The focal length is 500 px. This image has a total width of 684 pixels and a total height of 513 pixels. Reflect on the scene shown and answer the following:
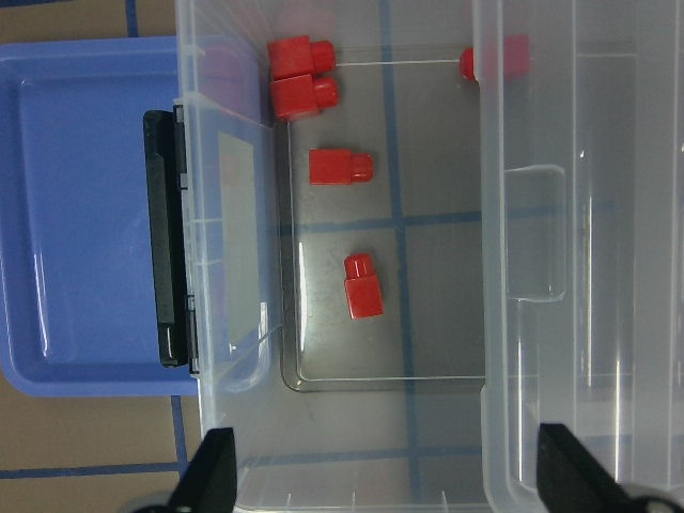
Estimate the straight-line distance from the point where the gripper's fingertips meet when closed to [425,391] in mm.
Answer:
349

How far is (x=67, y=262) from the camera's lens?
49.1cm

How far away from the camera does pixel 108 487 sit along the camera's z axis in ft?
1.695

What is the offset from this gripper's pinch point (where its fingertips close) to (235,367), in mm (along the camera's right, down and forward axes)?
(-93, 23, 208)

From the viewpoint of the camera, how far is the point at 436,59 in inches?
18.02

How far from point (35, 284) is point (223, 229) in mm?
276

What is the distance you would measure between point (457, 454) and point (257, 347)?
0.783 ft

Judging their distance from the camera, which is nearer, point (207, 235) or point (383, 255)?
point (207, 235)

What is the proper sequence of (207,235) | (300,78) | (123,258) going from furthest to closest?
(123,258) → (300,78) → (207,235)

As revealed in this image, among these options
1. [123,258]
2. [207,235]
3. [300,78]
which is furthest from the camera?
[123,258]

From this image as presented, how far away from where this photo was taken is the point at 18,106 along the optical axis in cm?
47.2

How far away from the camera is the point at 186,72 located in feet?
1.008

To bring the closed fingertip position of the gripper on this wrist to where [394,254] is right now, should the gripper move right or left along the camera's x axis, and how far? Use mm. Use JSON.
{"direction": "right", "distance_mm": 36}

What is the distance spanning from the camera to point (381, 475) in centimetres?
50.2

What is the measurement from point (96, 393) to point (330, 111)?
0.355m

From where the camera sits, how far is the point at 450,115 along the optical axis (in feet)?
1.522

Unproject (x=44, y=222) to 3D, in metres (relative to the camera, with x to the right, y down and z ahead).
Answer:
(-0.295, -0.035, 0.486)

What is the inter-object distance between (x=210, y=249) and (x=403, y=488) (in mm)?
336

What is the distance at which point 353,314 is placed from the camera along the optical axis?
450 millimetres

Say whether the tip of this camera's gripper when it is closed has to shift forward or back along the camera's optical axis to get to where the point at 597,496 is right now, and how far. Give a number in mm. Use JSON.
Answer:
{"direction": "back", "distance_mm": 51}

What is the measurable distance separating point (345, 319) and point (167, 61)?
29.4 cm

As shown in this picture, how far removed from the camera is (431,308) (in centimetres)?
48.6

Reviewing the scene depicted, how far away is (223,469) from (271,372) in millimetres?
344

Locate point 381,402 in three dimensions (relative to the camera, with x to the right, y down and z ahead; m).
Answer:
(0.036, 0.144, 0.497)

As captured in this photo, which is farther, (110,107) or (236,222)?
(110,107)

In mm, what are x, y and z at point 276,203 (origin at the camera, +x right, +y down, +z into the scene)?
(-66, -53, 477)
